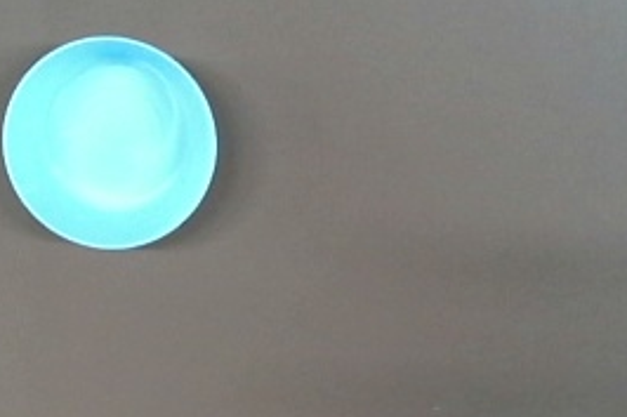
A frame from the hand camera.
**I'd like to know the width of the blue bowl.
(A) 0.12 meters
(B) 0.25 meters**
(A) 0.12 meters

